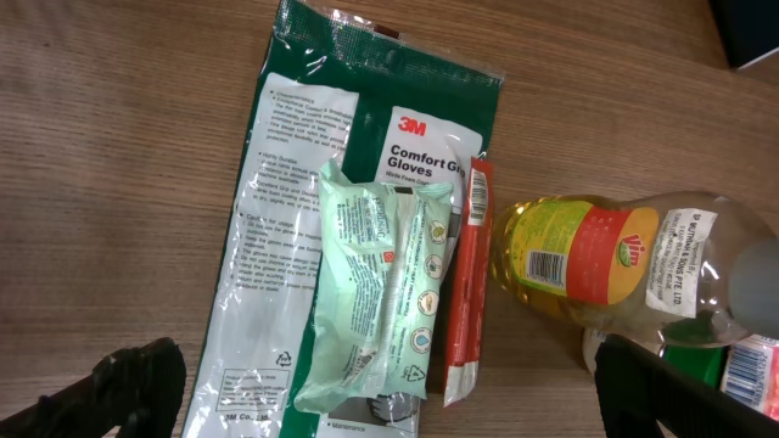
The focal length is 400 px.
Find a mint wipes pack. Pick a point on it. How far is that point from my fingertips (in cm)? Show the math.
Where the fingertips would meet: at (388, 359), depth: about 9.5 cm
Mint wipes pack: at (385, 219), depth: about 19.5 cm
Ahead = object depth - fingertip depth = 19.5 - 9.5 = 10.0 cm
Right of the fingertips: about -0.2 cm
Down from the fingertips: about -3.4 cm
Distance = sqrt(ahead^2 + right^2 + down^2) = sqrt(10.0^2 + (-0.2)^2 + (-3.4)^2) = 10.6 cm
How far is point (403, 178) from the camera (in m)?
0.225
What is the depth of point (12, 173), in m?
0.195
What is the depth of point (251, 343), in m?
0.205
